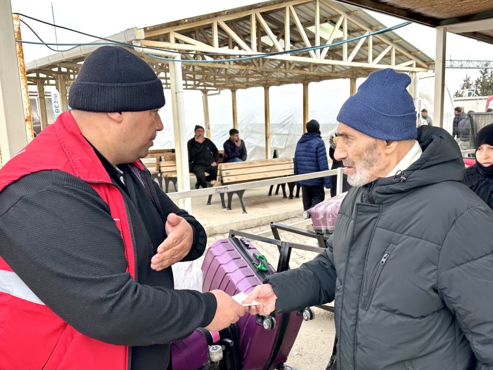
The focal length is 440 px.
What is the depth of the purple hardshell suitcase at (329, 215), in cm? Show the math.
Edges: (343, 192), (328, 233)
True span ≈ 32.3 cm
Span in the image = √((343 - 328)² + (233 - 192)²) = 44 px
Distance from the camera = focal length × true span / span in the image = 440 × 32.3 / 44 = 323.0 cm
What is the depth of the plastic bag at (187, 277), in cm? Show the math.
Edges: (173, 275), (202, 275)
True span ≈ 20.0 cm
Span in the image = 202 - 173 = 29 px
Distance from the camera = focal length × true span / span in the image = 440 × 20.0 / 29 = 303.4 cm
